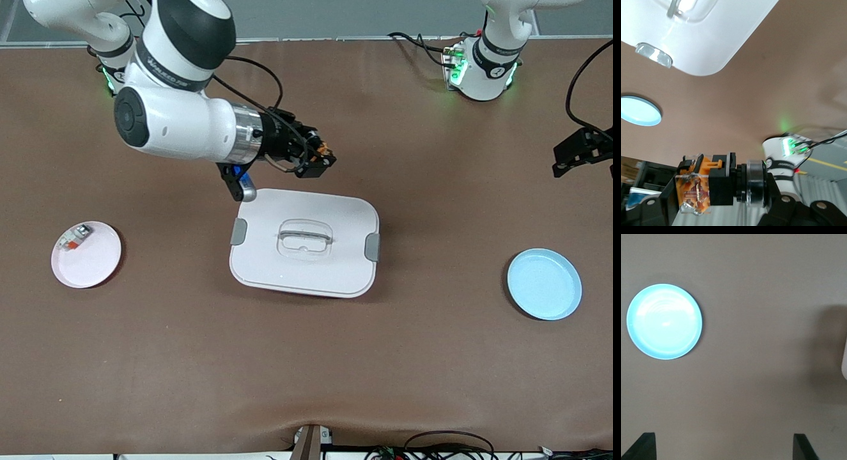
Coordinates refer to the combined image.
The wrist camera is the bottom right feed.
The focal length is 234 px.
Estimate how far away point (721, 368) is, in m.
0.610
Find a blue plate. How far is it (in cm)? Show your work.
Location: (664, 320)
Edge pixels: (626, 321), (702, 321)
Size in the image = 702 - 626 = 76 px
True size ≈ 18.5 cm
Distance from the camera = focal length × true size / size in the image = 234 × 18.5 / 76 = 57.0 cm
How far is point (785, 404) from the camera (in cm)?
63.1
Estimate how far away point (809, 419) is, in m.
0.641
